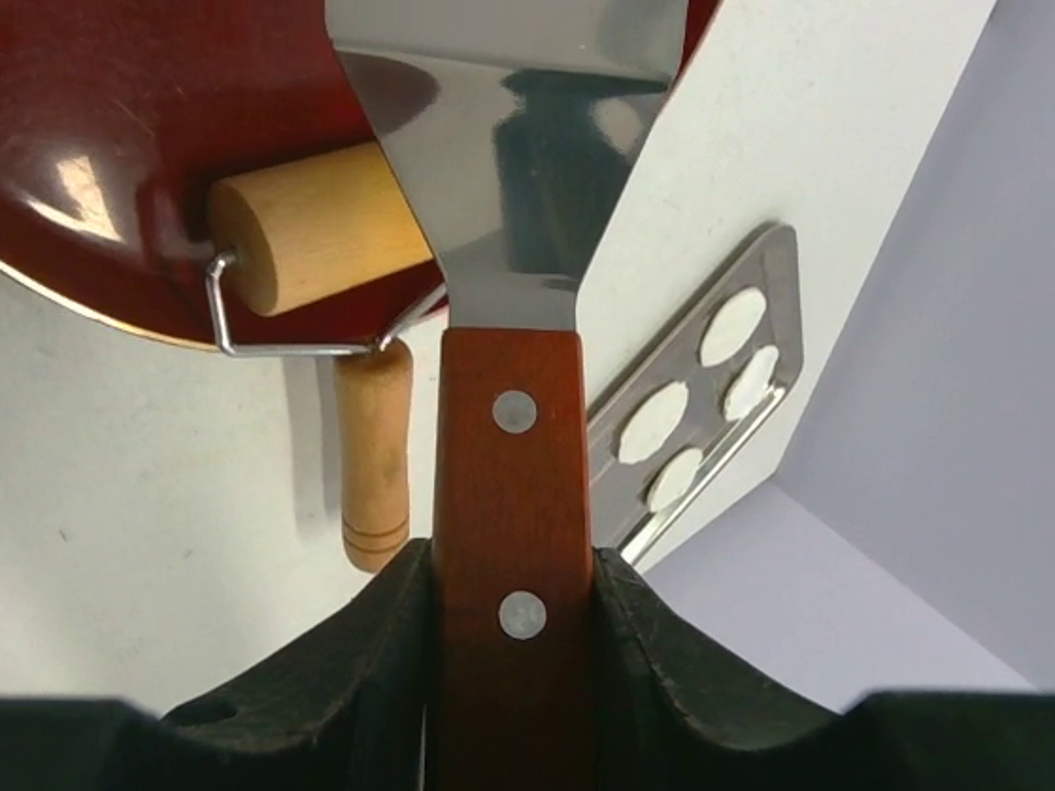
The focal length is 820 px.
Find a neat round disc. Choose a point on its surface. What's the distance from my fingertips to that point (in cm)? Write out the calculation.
Where the fingertips would meet: pixel (509, 553), depth: about 14.9 cm
Neat round disc: pixel (657, 416), depth: about 58.0 cm
Forward = object depth - fingertip depth = 58.0 - 14.9 = 43.1 cm
Right of the fingertips: about 9.6 cm
Down from the fingertips: about -4.4 cm
Straight-line distance = sqrt(forward^2 + right^2 + down^2) = sqrt(43.1^2 + 9.6^2 + (-4.4)^2) = 44.4 cm
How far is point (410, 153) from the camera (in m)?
0.135
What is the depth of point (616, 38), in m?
0.130
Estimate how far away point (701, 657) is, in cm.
8.9
